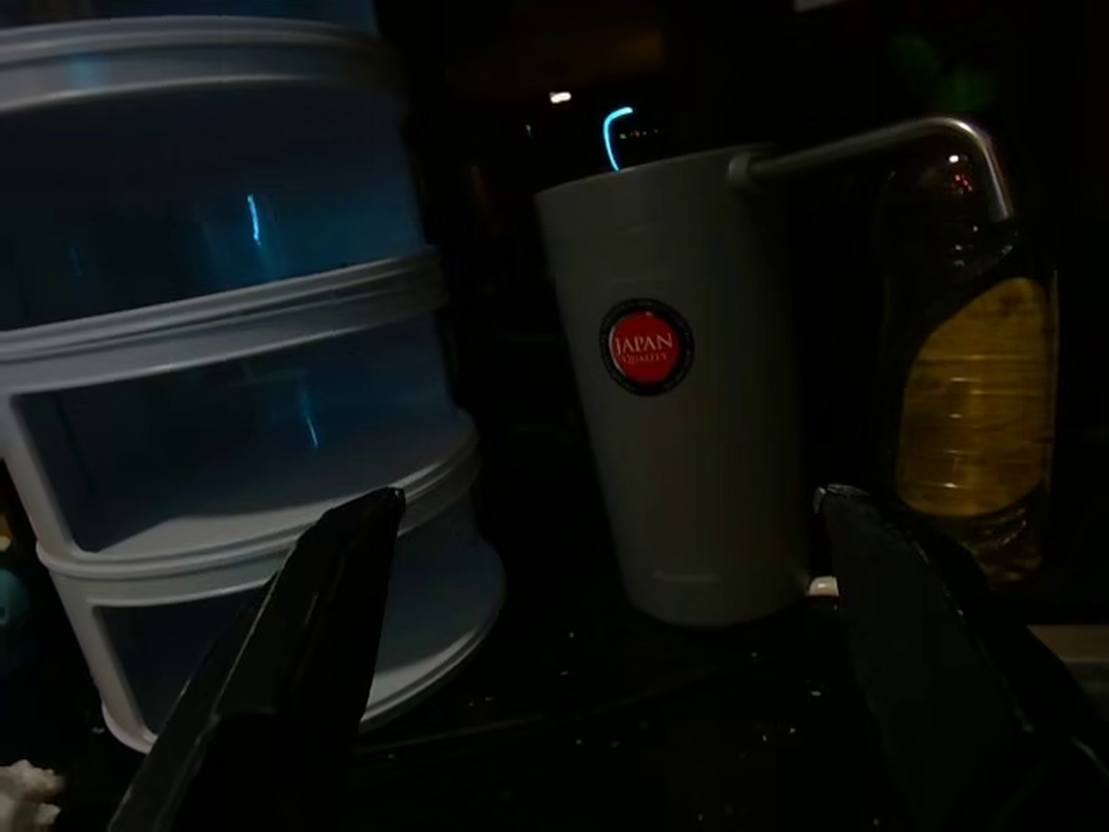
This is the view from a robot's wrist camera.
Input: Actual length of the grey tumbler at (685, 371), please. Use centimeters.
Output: I'd say 23.3 centimeters.
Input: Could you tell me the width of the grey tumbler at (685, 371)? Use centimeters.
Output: I'd estimate 10.4 centimeters.
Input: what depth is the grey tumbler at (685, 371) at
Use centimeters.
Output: Maybe 32.2 centimeters.
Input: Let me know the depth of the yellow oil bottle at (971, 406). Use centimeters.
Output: 35.8 centimeters from the camera.
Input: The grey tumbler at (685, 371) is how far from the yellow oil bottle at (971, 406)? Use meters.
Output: About 0.159 meters apart.
